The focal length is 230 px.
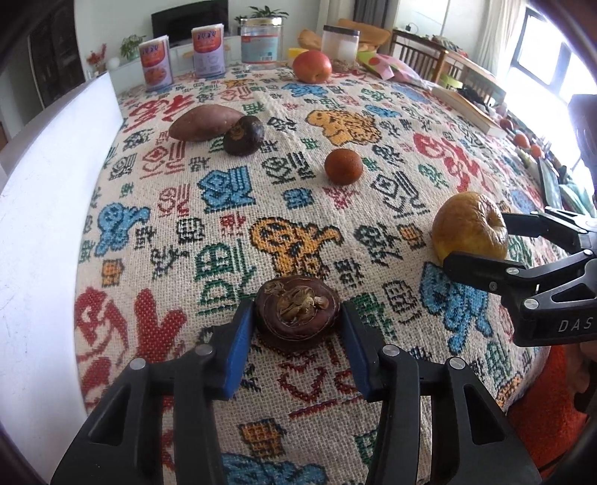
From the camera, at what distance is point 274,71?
1.228 feet

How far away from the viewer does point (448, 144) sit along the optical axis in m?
0.27

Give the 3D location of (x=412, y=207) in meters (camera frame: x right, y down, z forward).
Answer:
(0.102, -0.035, 0.181)

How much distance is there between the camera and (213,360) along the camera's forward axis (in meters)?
0.07

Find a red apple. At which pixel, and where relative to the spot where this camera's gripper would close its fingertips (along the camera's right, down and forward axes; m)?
(311, 66), offset (0.027, -0.335, 0.166)

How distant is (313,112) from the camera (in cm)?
26.2

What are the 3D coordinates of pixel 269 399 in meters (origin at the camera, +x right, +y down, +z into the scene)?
(-0.014, 0.079, 0.101)

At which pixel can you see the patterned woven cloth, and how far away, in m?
(186, 208), 0.163 m

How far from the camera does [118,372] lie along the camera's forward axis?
9.4 cm

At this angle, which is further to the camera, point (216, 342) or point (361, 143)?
point (361, 143)

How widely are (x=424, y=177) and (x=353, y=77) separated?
0.35 m

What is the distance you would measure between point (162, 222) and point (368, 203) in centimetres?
16.4

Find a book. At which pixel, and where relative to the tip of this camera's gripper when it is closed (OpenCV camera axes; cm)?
[466, 108], offset (41.6, -37.2, 23.8)

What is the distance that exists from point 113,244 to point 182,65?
0.58m

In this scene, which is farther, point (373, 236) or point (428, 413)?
point (373, 236)

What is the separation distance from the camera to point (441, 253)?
14.0 centimetres

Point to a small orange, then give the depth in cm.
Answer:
(343, 167), 17.1 cm

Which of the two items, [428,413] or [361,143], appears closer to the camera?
[428,413]

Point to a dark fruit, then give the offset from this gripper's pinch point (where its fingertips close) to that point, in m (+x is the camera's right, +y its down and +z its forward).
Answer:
(297, 315), offset (0.001, -0.003, -0.028)

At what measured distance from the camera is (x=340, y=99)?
0.30 meters

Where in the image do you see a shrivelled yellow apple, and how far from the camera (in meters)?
(470, 225), 0.118 meters

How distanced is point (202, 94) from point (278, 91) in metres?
0.12

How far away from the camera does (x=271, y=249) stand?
0.491 ft
